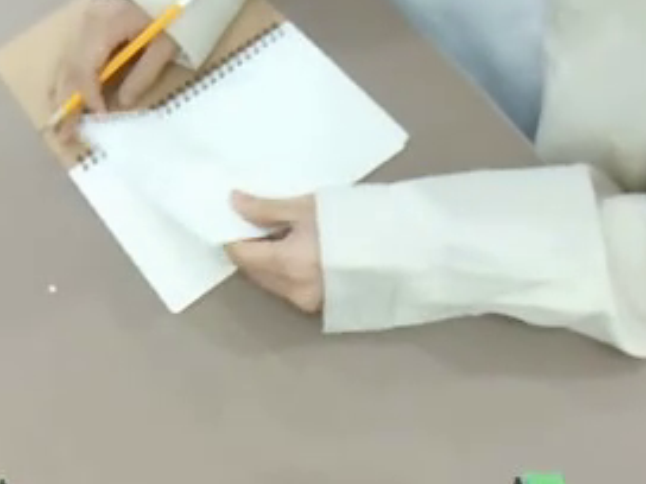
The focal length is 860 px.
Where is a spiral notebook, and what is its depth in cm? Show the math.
Location: (271, 122)
Edge pixels: (79, 189), (297, 30)
Apparent span = sqrt((297 - 79)^2 + (189 - 30)^2) = 270 px
True span ≈ 20.9 cm
Depth = focal length * true span / apparent span = 860 * 20.9 / 270 = 66.6 cm
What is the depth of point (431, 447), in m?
0.559
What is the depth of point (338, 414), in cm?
56.6
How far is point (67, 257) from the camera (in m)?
0.598
